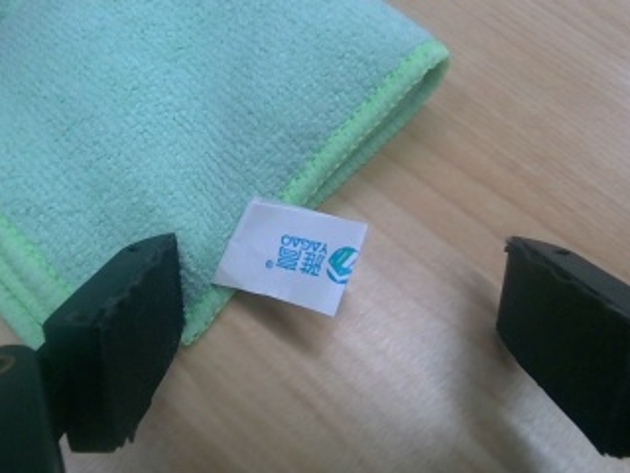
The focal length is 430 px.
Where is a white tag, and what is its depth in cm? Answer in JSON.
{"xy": [288, 259], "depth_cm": 8.9}
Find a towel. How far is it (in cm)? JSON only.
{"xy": [138, 113], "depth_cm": 10.7}
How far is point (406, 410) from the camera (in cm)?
9.5
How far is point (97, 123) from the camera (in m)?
0.107
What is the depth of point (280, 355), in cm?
10.0
